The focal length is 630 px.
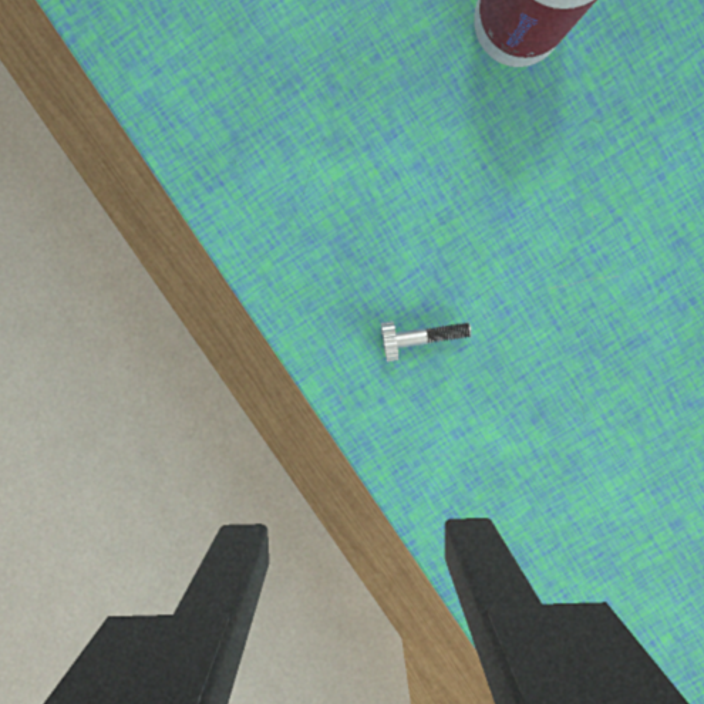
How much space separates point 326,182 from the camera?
0.376 m

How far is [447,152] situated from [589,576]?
0.284m

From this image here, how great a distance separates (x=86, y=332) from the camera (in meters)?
0.875

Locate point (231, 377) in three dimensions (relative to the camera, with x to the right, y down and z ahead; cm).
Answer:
(-25.8, 5.5, 134.3)

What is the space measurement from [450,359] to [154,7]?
0.266 meters

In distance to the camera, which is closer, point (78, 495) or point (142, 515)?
point (78, 495)

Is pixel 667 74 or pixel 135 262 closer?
pixel 667 74

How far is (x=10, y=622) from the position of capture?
1.509 feet

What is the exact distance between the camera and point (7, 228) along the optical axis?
849 mm

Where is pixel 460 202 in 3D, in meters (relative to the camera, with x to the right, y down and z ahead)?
(0.065, -0.089, 0.378)

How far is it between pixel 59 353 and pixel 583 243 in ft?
2.085

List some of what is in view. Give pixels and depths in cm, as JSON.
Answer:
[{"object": "bolt", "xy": [420, 336], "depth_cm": 37.0}]

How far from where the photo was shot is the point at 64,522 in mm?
585

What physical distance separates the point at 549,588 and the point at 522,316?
0.179 metres

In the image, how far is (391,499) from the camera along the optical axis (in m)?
0.398

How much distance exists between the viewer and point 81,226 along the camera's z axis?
1118 mm

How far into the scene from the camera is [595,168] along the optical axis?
0.375m
